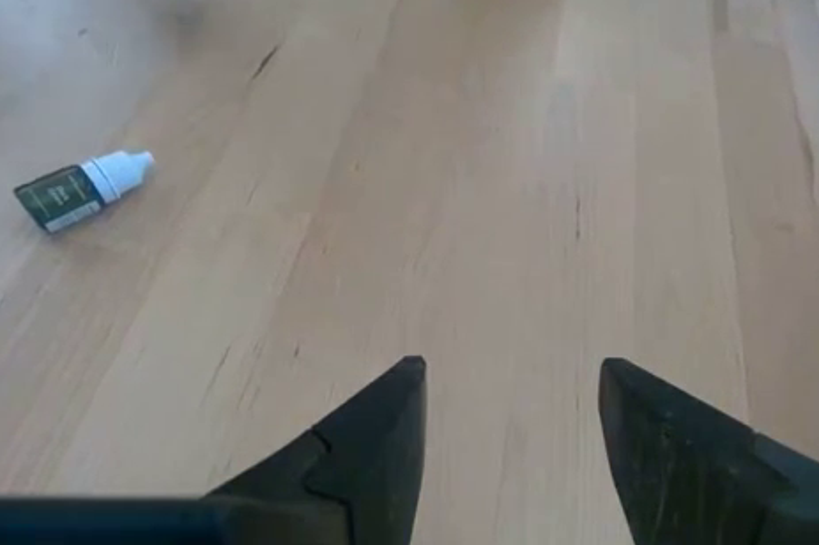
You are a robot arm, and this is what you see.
(1) So how far is the white cap at 115,170 from the bottle at 68,195 in mm?
Solution: 19 millimetres
(2) Jaw opening for the bottle at 68,195 in mm?
Solution: 17 millimetres
